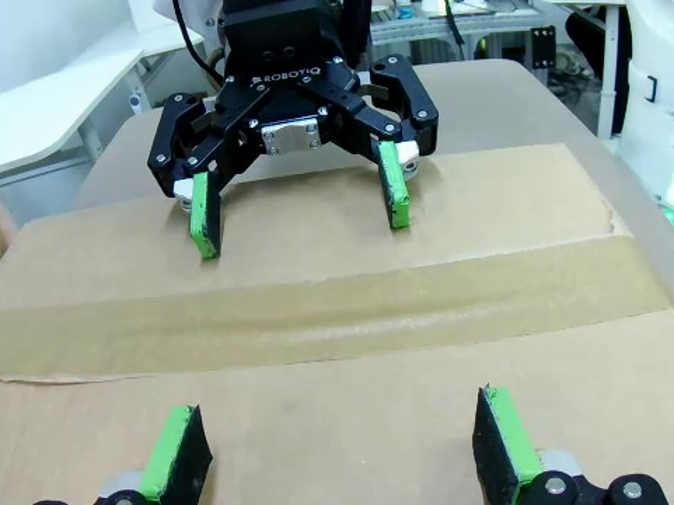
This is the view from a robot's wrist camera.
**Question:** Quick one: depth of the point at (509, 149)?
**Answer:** 28.5 cm

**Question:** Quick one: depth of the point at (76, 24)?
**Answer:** 194.9 cm

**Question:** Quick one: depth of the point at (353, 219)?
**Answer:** 25.2 cm

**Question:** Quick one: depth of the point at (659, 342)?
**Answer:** 15.6 cm

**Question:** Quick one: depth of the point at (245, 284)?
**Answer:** 22.4 cm

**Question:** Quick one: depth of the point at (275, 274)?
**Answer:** 22.7 cm

